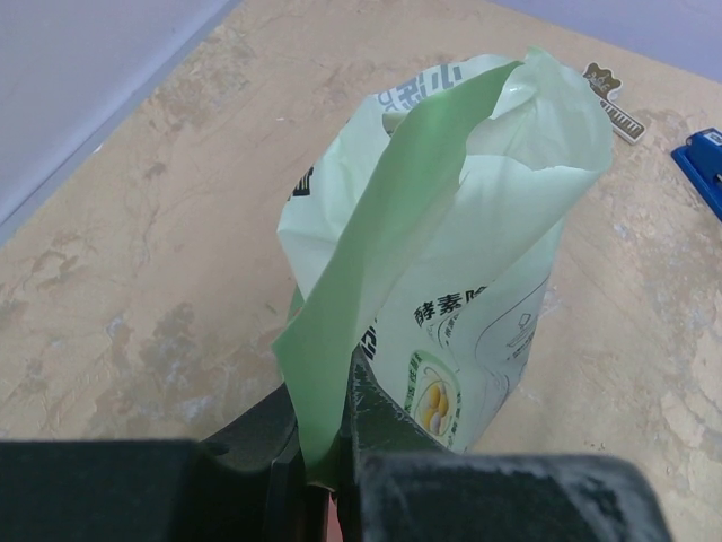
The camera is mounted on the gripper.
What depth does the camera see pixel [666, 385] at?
about 39.1 cm

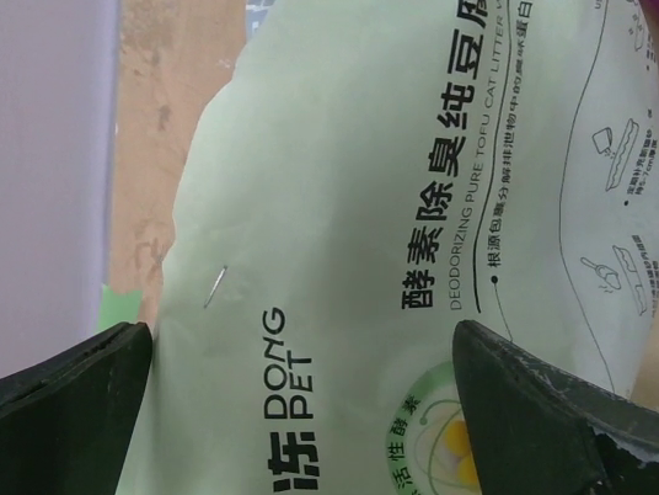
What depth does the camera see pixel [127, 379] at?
about 12.8 cm

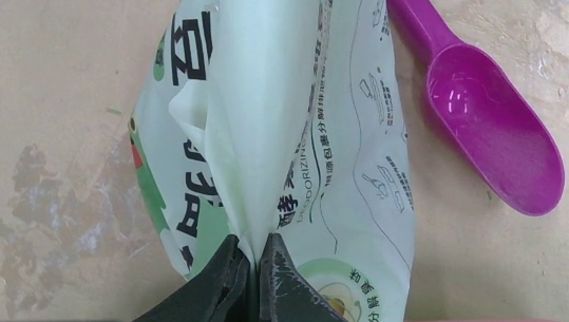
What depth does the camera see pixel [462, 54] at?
about 30.6 cm

